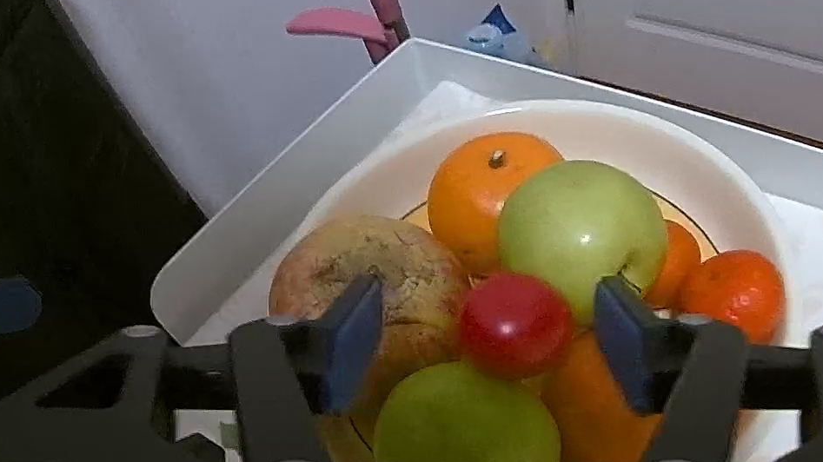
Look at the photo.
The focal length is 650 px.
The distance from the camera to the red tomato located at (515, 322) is 16.8 cm.
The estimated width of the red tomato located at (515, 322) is 3.0 cm.
